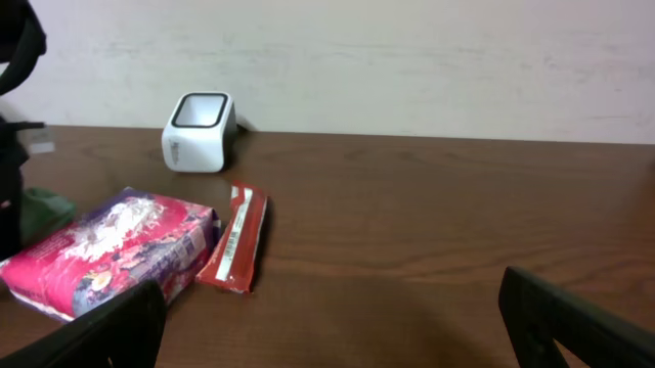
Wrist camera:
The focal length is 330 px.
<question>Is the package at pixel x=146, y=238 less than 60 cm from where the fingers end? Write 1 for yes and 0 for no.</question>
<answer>1</answer>
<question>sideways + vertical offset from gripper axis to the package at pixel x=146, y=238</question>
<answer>15.1 cm left, 8.8 cm down</answer>
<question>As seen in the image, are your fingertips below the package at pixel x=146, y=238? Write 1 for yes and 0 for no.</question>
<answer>1</answer>
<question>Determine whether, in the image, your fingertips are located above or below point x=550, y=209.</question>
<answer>below</answer>
